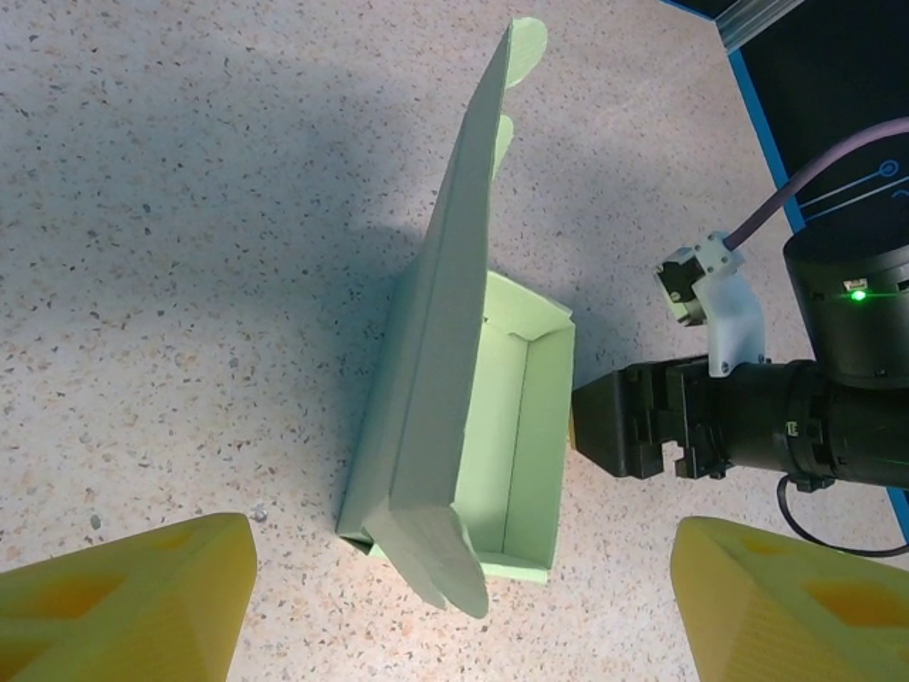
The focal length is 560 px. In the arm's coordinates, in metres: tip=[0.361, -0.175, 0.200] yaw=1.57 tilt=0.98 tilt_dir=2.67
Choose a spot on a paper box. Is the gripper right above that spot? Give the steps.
Paper box: at (449, 340)
Going straight down, the gripper lands at: (223, 544)
Gap right in the image ≈ 0.016 m
Gap up in the image ≈ 0.050 m
Image right, in the arm's axes = (cos(yaw), sin(yaw)) = (cos(1.57), sin(1.57)) = (0.001, 1.000)
Image up, in the arm's axes = (-sin(yaw), cos(yaw)) = (-1.000, 0.001)
Move = gap right × image right + gap up × image up = 0.016 × (0.001, 1.000) + 0.050 × (-1.000, 0.001) = (-0.050, 0.016) m
Target = tip + move = (0.361, -0.175) + (-0.050, 0.016) = (0.311, -0.159) m
Distance to move = √((-0.050)² + 0.016²) = 0.052 m
Lined up (within 0.02 m)? 0.052 ≥ 0.02, so no
